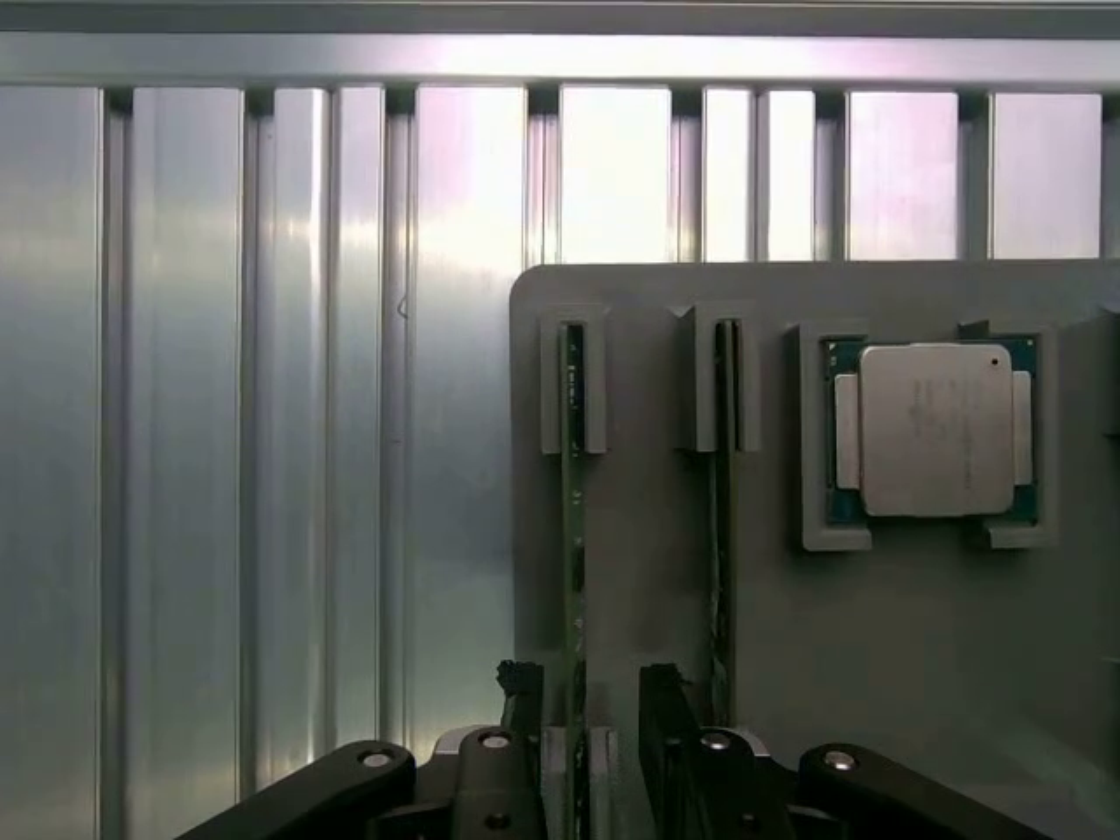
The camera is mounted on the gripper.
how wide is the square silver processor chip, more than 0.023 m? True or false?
true

